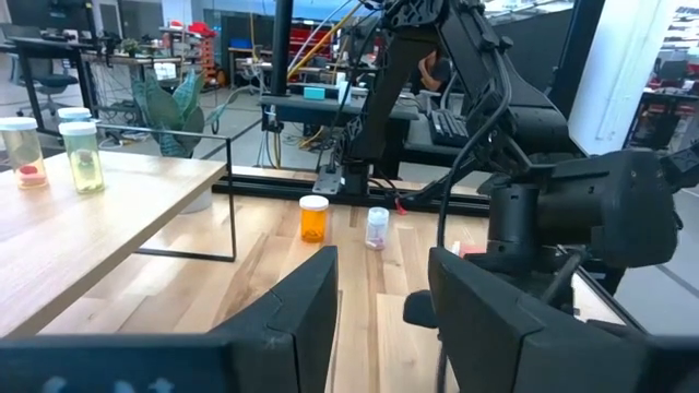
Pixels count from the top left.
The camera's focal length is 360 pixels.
> The white cap at [314, 202]: left or right of the hand?
Going by the photo, left.
> Still short of the white cap at [314, 202] after the jaws advance 80 cm straight ahead? Yes or no?
No
> whats the distance to the bottle at [377, 217] from the gripper fingers
About 44.3 cm.
